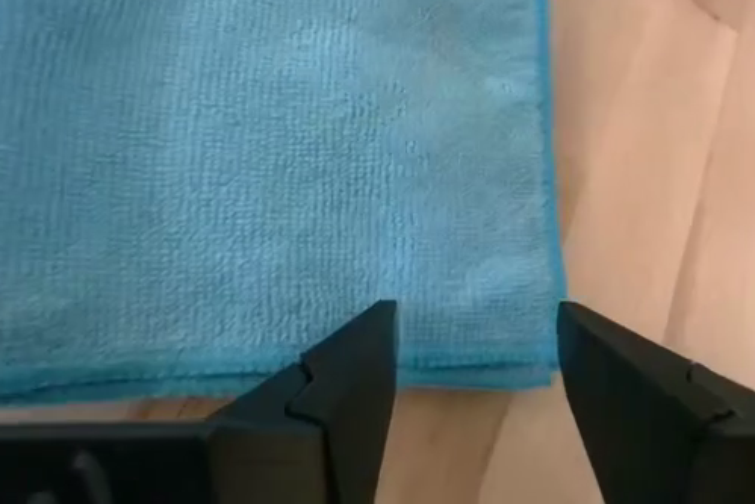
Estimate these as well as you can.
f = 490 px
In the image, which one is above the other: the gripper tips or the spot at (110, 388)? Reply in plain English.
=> The gripper tips appear above the spot at (110, 388) in the image.
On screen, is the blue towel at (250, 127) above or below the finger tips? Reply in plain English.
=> In the photo, the blue towel at (250, 127) is above the finger tips.
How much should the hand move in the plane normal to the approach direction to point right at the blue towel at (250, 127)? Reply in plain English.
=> Go 5.6 centimetres left and 3.9 centimetres up.
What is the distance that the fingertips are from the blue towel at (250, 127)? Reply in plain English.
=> Something like 7.4 centimetres.
